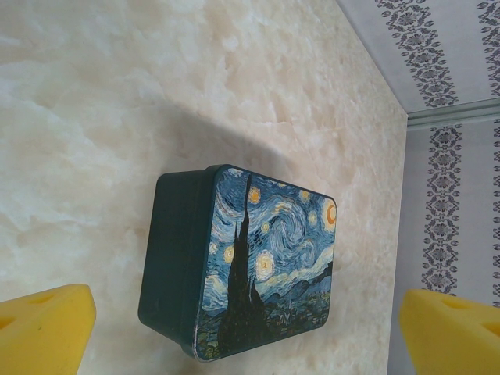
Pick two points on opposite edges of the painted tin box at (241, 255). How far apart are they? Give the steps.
Real size ≈ 12.7 cm
Opposite edges: (227, 355), (253, 173)
Size in the image = √((253 − 227)² + (355 − 173)²) = 184 px
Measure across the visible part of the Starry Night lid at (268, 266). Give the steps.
Real size ≈ 12.6 cm
Opposite edges: (258, 345), (280, 182)
Size in the image = √((280 − 258)² + (345 − 182)²) = 164 px
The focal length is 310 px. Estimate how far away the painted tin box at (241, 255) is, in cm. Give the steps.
Distance from the camera = focal length × real size / size in the image = 310 × 12.7 / 184 = 21.4 cm
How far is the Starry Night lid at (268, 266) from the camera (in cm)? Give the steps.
Distance from the camera = focal length × real size / size in the image = 310 × 12.6 / 164 = 23.8 cm
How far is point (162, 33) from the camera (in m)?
0.258
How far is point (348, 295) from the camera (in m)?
0.515
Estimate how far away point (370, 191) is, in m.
0.593
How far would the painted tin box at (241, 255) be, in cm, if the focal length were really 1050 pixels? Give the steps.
Distance from the camera = focal length × real size / size in the image = 1050 × 12.7 / 184 = 72.5 cm
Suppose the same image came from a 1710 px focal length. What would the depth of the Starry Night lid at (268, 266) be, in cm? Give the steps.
Distance from the camera = focal length × real size / size in the image = 1710 × 12.6 / 164 = 131.4 cm
